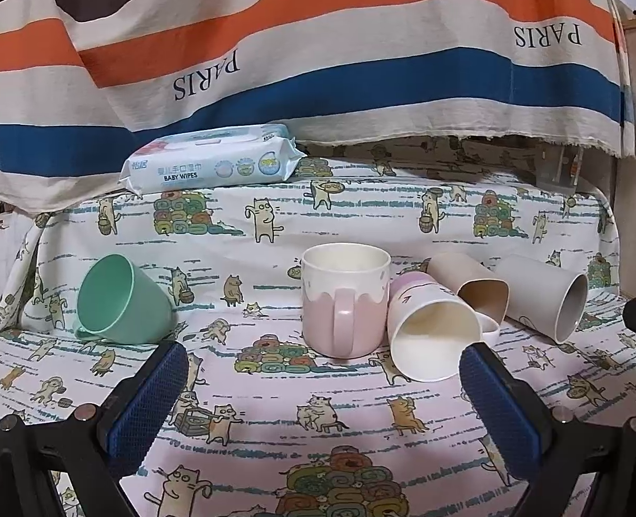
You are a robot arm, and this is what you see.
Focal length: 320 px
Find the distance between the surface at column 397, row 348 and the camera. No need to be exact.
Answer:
268 millimeters
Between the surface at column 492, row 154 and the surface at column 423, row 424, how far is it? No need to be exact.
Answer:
508 millimeters
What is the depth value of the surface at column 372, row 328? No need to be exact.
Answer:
281 millimeters
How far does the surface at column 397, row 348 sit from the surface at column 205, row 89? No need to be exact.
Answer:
405 millimeters
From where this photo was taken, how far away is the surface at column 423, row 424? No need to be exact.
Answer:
208 millimeters
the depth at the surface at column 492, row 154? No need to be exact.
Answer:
519 millimeters
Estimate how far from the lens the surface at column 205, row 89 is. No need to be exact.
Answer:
389 millimeters
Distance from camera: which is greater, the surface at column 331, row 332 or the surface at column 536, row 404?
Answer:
the surface at column 331, row 332
